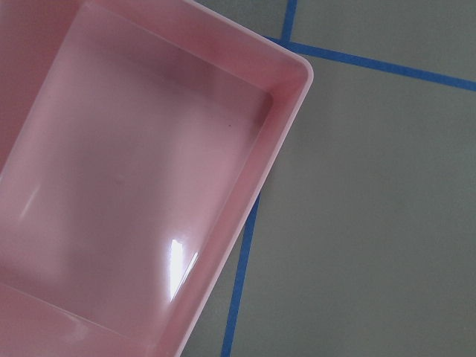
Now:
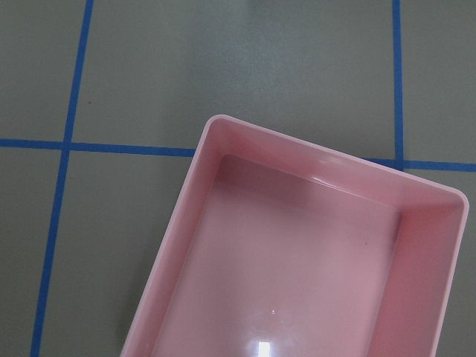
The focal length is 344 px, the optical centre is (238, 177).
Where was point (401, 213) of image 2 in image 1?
[270, 96]
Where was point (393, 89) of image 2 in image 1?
out of view
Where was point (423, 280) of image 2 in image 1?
[260, 158]
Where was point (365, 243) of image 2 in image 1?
[228, 124]
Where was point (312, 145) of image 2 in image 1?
out of view
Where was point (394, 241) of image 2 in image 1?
[260, 126]
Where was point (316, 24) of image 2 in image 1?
out of view
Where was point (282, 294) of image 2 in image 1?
[131, 166]
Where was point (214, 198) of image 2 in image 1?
[67, 52]
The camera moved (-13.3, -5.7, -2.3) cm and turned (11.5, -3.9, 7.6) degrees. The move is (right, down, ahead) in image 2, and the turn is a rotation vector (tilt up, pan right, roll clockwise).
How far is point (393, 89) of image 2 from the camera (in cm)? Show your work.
Same point in image 1: out of view, so can't triangulate
Depth ≈ 42.9 cm
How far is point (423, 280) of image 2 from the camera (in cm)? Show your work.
Same point in image 1: (260, 158)
Lens distortion: small
With the camera's turn undone = (260, 158) rotated by (-11.5, 3.9, -7.6) degrees = (286, 223)
Disparity in x = 286 − 423 = -137 px
Pixels from centre = 286 − 238 = 48 px
Depth = (focal length × move right − pixels from centre × move ahead) / disparity = (344 × (-13.3) − 48 × (-2.3)) / (-137) = (-4575.2 − (-110.4)) / (-137) = -4464.8 / (-137) = 32.6 cm
